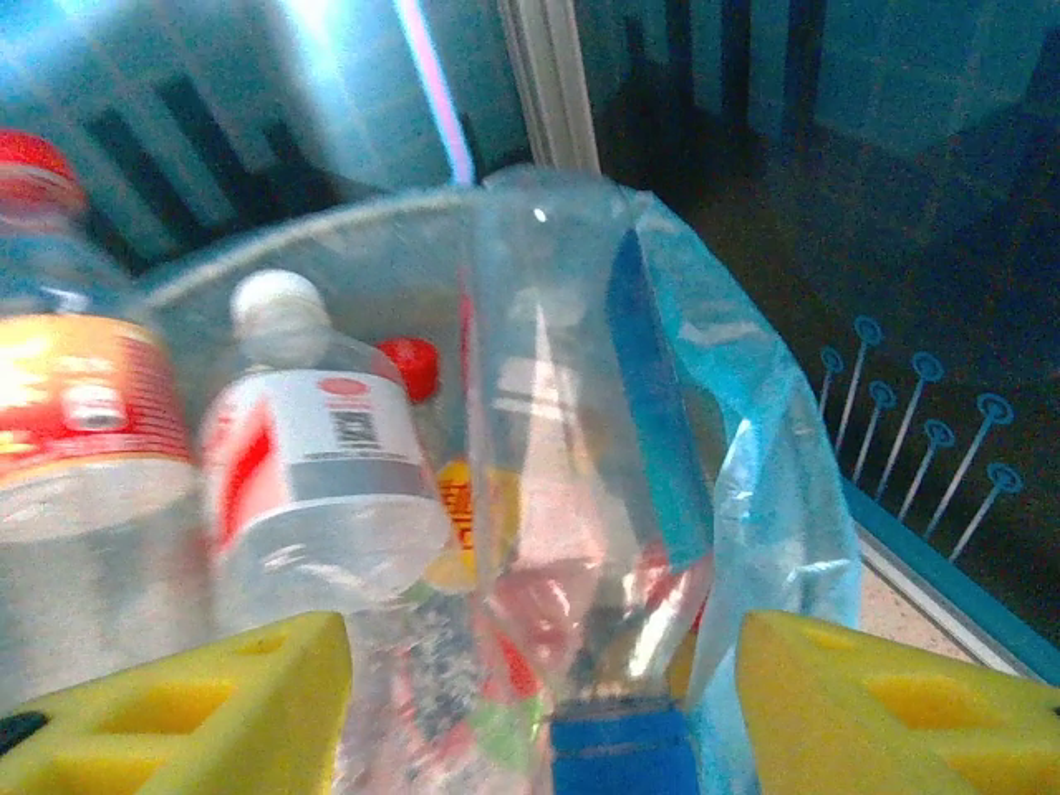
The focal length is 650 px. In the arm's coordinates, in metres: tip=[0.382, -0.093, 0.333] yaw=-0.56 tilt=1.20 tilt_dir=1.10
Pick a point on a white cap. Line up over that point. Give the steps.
White cap: pixel (277, 300)
Where the gripper would land: (598, 741)
Error right in the picture ≈ -0.103 m
Error up in the picture ≈ 0.145 m
Picture right, in the arm's axes = (cos(yaw), sin(yaw)) = (cos(-0.56), sin(-0.56)) = (0.847, -0.531)
Picture up, in the arm's axes = (-sin(yaw), cos(yaw)) = (0.531, 0.847)
Move = error right × picture right + error up × picture up = -0.103 × (0.847, -0.531) + 0.145 × (0.531, 0.847) = (-0.010, 0.178) m
New position = tip + move = (0.382, -0.093) + (-0.010, 0.178) = (0.372, 0.085) m
Distance to move = √((-0.010)² + 0.178²) = 0.178 m
Lined up already (within 0.02 m)? 0.178 ≥ 0.02, so no
